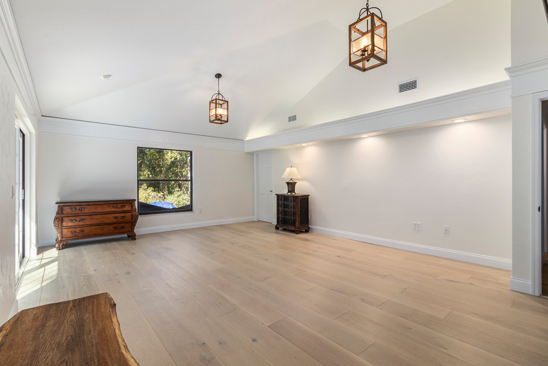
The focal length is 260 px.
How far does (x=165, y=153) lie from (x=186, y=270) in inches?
139

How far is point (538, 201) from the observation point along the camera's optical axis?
8.54ft

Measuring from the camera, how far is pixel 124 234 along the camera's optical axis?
5.14 metres

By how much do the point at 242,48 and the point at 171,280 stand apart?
3.45m

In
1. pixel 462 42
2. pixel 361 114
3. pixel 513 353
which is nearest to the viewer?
pixel 513 353

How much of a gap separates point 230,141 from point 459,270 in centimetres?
556

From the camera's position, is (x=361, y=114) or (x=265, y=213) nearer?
(x=361, y=114)

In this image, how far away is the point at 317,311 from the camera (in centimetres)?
233

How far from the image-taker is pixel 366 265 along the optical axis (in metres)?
3.55

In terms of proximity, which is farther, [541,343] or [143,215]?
[143,215]

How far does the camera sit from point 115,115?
16.8 feet

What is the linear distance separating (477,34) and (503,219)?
249 centimetres

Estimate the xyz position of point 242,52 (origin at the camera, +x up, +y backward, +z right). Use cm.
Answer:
(210, -427, -51)

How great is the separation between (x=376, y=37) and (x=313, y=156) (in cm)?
382

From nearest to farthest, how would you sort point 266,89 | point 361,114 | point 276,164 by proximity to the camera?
point 361,114
point 266,89
point 276,164

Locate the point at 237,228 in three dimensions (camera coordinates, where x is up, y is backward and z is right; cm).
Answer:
(-109, -626, -87)

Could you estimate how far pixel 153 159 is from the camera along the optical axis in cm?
591

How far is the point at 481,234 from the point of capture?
356 centimetres

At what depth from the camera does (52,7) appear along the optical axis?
1.97 m

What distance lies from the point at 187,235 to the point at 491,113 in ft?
17.8

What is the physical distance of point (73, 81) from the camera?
343 centimetres

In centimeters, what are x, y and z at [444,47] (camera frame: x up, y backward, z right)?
(198, -386, 249)

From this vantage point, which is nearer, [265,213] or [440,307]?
[440,307]
